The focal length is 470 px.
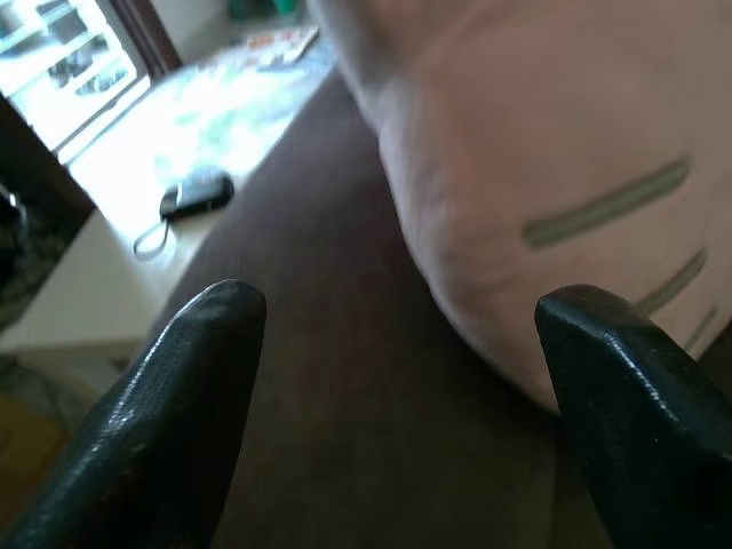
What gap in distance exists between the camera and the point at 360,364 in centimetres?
24.2

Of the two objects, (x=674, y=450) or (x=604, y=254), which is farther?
(x=604, y=254)

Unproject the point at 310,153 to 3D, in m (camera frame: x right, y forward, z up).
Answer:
(-0.048, 0.374, 0.094)

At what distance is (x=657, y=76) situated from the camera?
0.538 feet

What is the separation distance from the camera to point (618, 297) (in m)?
0.09

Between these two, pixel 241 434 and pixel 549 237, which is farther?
pixel 549 237

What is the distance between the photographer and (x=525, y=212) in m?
0.17

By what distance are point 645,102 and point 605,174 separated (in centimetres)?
2.9

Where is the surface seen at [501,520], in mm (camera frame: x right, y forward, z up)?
(66, 229, -125)

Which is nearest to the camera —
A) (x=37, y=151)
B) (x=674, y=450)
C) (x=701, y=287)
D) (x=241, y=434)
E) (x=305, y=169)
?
(x=674, y=450)

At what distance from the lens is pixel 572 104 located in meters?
0.16

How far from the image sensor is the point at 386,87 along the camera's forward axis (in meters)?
0.19

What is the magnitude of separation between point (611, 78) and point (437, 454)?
178 mm

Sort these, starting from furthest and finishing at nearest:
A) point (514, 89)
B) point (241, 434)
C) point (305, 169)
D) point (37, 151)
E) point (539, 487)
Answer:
1. point (37, 151)
2. point (305, 169)
3. point (539, 487)
4. point (514, 89)
5. point (241, 434)

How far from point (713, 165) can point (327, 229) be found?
20.2cm

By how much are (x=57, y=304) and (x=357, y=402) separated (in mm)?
729

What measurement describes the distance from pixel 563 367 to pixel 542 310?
0.54 inches

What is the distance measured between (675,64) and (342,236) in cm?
18.9

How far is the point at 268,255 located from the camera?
0.952 ft

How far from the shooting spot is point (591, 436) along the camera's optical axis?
77mm

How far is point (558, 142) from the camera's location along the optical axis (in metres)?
0.16

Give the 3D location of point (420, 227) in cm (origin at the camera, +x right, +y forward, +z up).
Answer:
(2.2, 20.4, 1.9)

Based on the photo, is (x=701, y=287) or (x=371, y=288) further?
(x=371, y=288)
